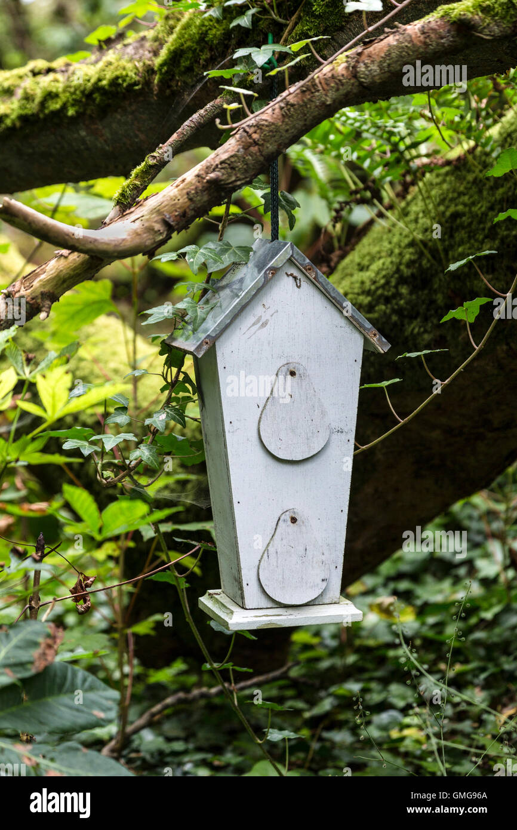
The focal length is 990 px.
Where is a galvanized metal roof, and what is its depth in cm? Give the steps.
Location: (251, 284)
Endpoints: (167, 338), (341, 294)
Apparent size = √((341 - 167)² + (338 - 294)²) = 179 px
Real size ≈ 16.3 cm
Depth = focal length × real size / apparent size = 990 × 16.3 / 179 = 90.2 cm
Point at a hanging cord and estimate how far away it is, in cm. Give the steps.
Location: (276, 161)
Endpoints: (270, 33), (276, 239)
Apparent size = √((276 - 270)² + (239 - 33)²) = 206 px
Real size ≈ 19.3 cm
Depth = focal length × real size / apparent size = 990 × 19.3 / 206 = 92.8 cm
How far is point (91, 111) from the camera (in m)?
1.267
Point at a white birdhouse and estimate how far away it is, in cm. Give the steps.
Location: (280, 436)
Endpoints: (276, 243), (280, 625)
Apparent size = √((280 - 276)² + (625 - 243)²) = 382 px
Real size ≈ 35.1 cm
Depth = focal length × real size / apparent size = 990 × 35.1 / 382 = 91.0 cm
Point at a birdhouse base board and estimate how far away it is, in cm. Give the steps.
Location: (276, 613)
Endpoints: (199, 606), (362, 615)
Apparent size = √((362 - 199)² + (615 - 606)²) = 163 px
Real size ≈ 14.9 cm
Depth = focal length × real size / apparent size = 990 × 14.9 / 163 = 90.5 cm
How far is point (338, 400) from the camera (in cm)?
93.2
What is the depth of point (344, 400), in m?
0.934
